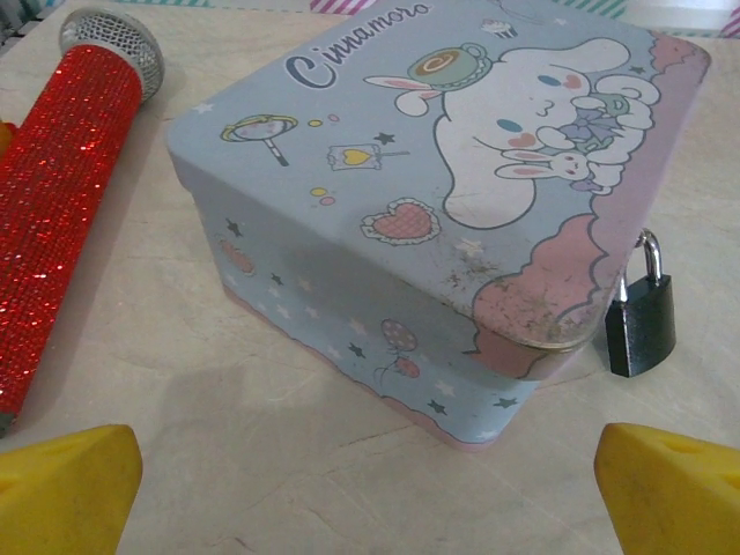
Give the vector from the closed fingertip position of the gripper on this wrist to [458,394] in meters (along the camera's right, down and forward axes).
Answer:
(0.025, -0.003, 0.032)

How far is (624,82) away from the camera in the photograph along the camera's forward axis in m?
0.158

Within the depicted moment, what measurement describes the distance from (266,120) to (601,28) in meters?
0.145

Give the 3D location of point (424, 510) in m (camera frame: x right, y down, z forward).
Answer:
(0.019, 0.072, 0.140)

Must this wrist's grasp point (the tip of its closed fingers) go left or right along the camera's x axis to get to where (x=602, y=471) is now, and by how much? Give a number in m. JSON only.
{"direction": "right", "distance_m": 0.048}

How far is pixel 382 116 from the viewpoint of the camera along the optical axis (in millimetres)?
139

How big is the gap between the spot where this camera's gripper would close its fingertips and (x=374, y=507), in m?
0.059

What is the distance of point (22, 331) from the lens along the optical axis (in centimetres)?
14.9

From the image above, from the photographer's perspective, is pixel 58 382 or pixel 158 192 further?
pixel 158 192

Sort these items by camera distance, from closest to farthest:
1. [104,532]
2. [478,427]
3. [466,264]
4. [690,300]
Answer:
[104,532], [466,264], [478,427], [690,300]

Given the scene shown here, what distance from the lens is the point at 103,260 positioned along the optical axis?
0.644 ft

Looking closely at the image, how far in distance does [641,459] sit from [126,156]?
0.843 feet

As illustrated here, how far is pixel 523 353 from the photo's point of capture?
95 millimetres

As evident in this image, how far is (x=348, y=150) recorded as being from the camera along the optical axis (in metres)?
0.128

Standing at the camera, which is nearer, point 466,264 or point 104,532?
point 104,532

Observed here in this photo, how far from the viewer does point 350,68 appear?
0.508ft

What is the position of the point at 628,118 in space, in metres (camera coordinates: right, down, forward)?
(0.085, -0.052, 0.144)

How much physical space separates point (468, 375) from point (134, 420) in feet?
0.377

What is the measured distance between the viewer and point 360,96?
14.5 cm

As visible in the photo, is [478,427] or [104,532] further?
[478,427]

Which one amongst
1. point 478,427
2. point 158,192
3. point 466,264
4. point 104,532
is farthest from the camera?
point 158,192

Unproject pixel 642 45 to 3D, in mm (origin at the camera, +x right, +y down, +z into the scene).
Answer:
(109, -91, 175)

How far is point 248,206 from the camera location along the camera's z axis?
122mm

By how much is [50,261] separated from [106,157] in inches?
2.48

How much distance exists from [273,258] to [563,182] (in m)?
0.085

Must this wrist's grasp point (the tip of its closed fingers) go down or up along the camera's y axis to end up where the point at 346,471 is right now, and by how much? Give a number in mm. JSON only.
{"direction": "down", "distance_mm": 27}

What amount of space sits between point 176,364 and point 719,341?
8.42 inches
